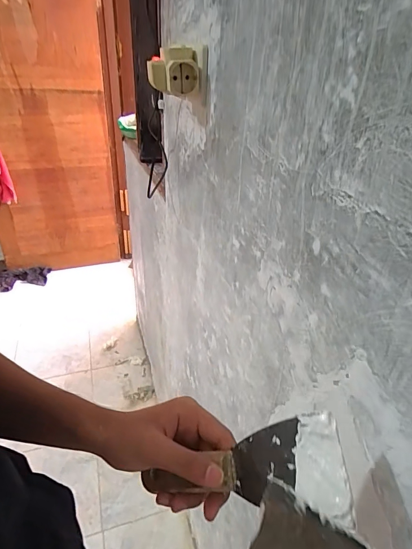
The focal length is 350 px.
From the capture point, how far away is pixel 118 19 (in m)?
1.34

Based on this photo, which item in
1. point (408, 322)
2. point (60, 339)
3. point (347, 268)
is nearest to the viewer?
point (408, 322)

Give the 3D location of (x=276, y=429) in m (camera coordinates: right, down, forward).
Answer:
(0.056, 0.124, 0.282)

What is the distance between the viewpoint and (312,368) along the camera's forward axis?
350 mm

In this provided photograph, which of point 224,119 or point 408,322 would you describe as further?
point 224,119

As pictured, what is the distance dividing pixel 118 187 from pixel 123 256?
54.1 centimetres

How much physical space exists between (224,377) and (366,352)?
393mm

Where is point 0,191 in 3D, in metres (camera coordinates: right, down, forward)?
(-1.324, -0.536, 2.271)

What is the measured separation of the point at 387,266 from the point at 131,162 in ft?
4.48

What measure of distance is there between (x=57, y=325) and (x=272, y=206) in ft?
7.72

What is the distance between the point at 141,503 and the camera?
1.32 metres

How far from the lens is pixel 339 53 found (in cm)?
25.9

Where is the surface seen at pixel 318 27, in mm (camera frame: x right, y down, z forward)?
(87, -191, 273)

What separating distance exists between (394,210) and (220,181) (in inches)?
12.74

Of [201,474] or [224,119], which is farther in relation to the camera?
[224,119]

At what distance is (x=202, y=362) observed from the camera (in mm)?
776

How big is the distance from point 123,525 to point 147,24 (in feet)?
5.25

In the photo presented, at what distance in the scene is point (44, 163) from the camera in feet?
7.55

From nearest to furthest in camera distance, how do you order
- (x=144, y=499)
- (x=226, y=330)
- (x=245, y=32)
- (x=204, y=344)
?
(x=245, y=32), (x=226, y=330), (x=204, y=344), (x=144, y=499)

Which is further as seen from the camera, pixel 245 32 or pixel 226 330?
pixel 226 330

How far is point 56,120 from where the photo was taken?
2.15 meters

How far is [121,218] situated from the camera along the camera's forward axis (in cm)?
269.6

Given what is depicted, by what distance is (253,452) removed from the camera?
0.29 meters
